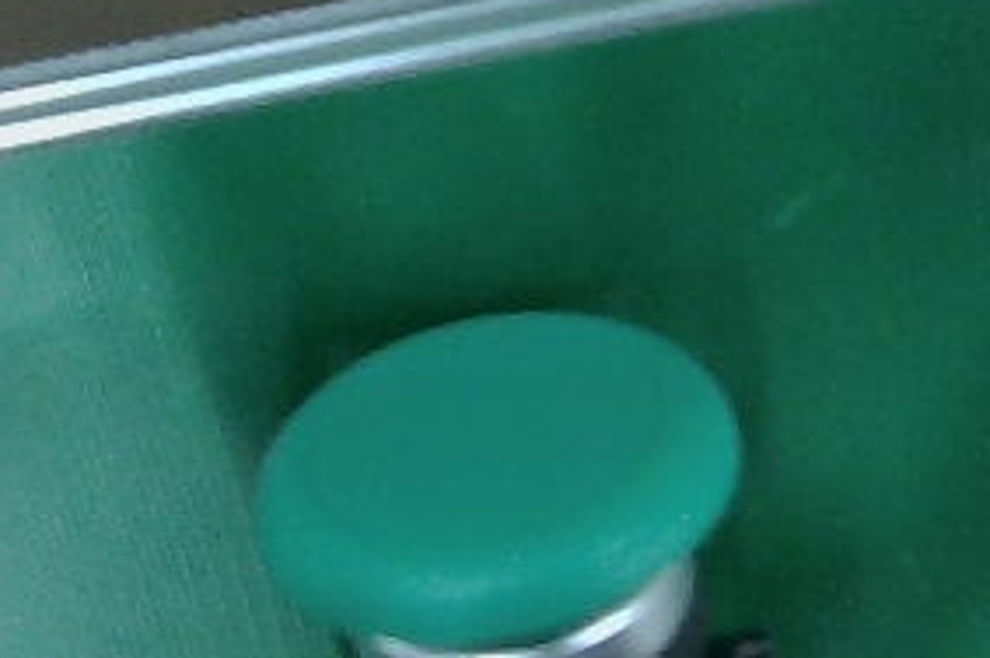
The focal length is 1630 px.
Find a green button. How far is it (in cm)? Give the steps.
Location: (495, 477)
Opposite edges: (260, 481), (736, 481)
Size in the image = 736 − 260 = 476 px
Actual size ≈ 3.9 cm
Depth = focal length × actual size / size in the image = 1630 × 3.9 / 476 = 13.4 cm
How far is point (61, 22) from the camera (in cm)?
20.7
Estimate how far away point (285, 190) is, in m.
0.145
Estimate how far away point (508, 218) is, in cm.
14.7
